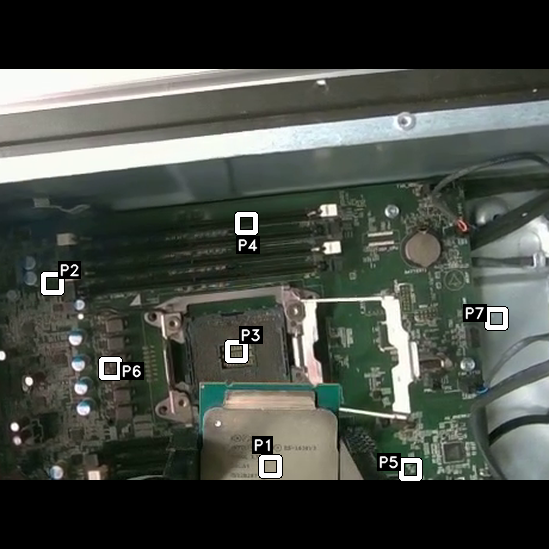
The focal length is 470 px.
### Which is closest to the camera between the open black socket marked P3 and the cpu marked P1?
The cpu.

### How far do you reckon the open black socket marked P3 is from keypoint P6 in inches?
3.0 in.

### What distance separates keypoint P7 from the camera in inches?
12.0 in.

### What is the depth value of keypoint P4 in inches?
10.9 in.

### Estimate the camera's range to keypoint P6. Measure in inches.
10.8 in.

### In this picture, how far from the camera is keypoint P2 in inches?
10.8 in.

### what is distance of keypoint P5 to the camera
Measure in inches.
11.4 in.

